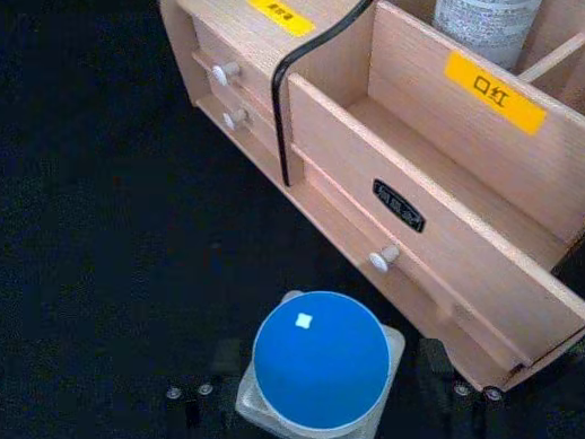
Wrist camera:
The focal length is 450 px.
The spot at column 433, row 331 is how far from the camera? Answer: The photo places the spot at column 433, row 331 at a depth of 223 mm.
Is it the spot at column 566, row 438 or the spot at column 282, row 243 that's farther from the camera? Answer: Of the spot at column 566, row 438 and the spot at column 282, row 243, the more distant from the viewpoint is the spot at column 282, row 243.
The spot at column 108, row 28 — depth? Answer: Seen from the camera, the spot at column 108, row 28 lies at a depth of 391 mm.
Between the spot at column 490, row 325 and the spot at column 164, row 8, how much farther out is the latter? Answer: Depth-wise, the spot at column 164, row 8 exceeds the spot at column 490, row 325 by 83 mm.
